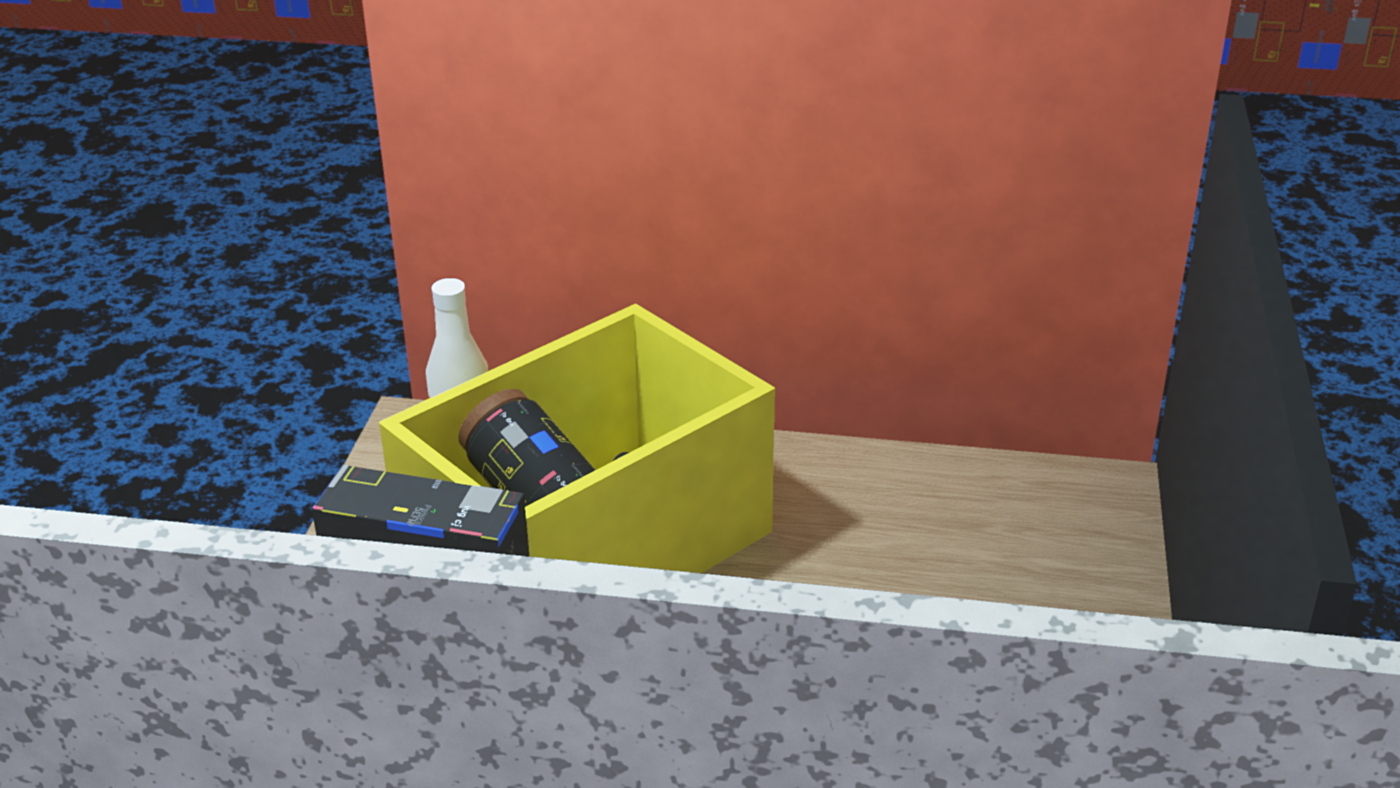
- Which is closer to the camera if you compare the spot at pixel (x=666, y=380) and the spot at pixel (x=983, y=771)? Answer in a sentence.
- Of the two, the spot at pixel (x=666, y=380) and the spot at pixel (x=983, y=771), the one nearest the camera is the spot at pixel (x=983, y=771).
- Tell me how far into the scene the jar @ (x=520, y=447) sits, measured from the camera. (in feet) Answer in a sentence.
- The distance between the lens and the jar @ (x=520, y=447) is 5.0 ft.
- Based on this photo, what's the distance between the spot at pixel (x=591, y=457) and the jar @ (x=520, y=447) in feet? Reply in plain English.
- Straight-line distance, the spot at pixel (x=591, y=457) to the jar @ (x=520, y=447): 0.8 ft.
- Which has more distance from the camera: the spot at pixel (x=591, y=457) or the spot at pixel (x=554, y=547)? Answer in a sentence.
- Of the spot at pixel (x=554, y=547) and the spot at pixel (x=591, y=457), the one farther from the camera is the spot at pixel (x=591, y=457).
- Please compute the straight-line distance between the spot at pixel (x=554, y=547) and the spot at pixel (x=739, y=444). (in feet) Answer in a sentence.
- Between the spot at pixel (x=554, y=547) and the spot at pixel (x=739, y=444), the distance is 0.7 ft.
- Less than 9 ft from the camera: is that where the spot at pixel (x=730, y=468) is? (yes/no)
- yes
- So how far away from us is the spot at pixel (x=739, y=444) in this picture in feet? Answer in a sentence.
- The spot at pixel (x=739, y=444) appears at a camera distance of 5.2 ft.
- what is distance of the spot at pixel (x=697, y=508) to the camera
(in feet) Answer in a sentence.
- The distance between the lens and the spot at pixel (x=697, y=508) is 5.2 ft.
